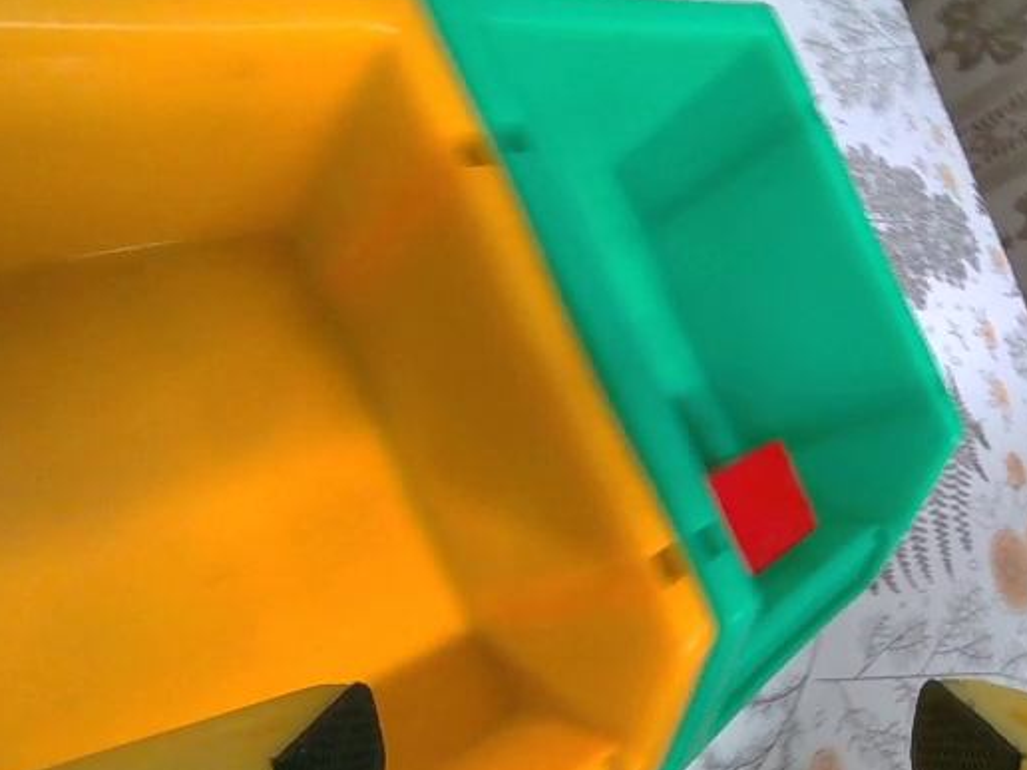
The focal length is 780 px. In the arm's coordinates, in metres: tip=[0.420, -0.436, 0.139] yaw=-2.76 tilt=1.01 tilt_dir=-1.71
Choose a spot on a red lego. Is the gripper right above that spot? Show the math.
Red lego: at (763, 504)
Going straight down, the gripper lands at: (343, 728)
Error right in the image ≈ 0.107 m
Error up in the image ≈ 0.063 m
Image right, in the arm's axes = (cos(yaw), sin(yaw)) = (cos(-2.76), sin(-2.76)) = (-0.928, -0.372)
Image up, in the arm's axes = (-sin(yaw), cos(yaw)) = (0.372, -0.928)
Move = error right × image right + error up × image up = 0.107 × (-0.928, -0.372) + 0.063 × (0.372, -0.928) = (-0.076, -0.098) m
Goal = tip + move = (0.420, -0.436) + (-0.076, -0.098) = (0.344, -0.534) m
Length of the move = √((-0.076)² + (-0.098)²) = 0.124 m
Lined up (within 0.02 m)? 0.124 ≥ 0.02, so no
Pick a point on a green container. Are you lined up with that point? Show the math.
Green container: at (785, 235)
Going straight down, the gripper lands at: (343, 728)
Error right in the image ≈ 0.092 m
Error up in the image ≈ 0.136 m
Image right, in the arm's axes = (cos(yaw), sin(yaw)) = (cos(-2.76), sin(-2.76)) = (-0.928, -0.372)
Image up, in the arm's axes = (-sin(yaw), cos(yaw)) = (0.372, -0.928)
Move = error right × image right + error up × image up = 0.092 × (-0.928, -0.372) + 0.136 × (0.372, -0.928) = (-0.035, -0.160) m
Goal = tip + move = (0.420, -0.436) + (-0.035, -0.160) = (0.385, -0.596) m
Length of the move = √((-0.035)² + (-0.160)²) = 0.164 m
Lined up (within 0.02 m)? 0.164 ≥ 0.02, so no
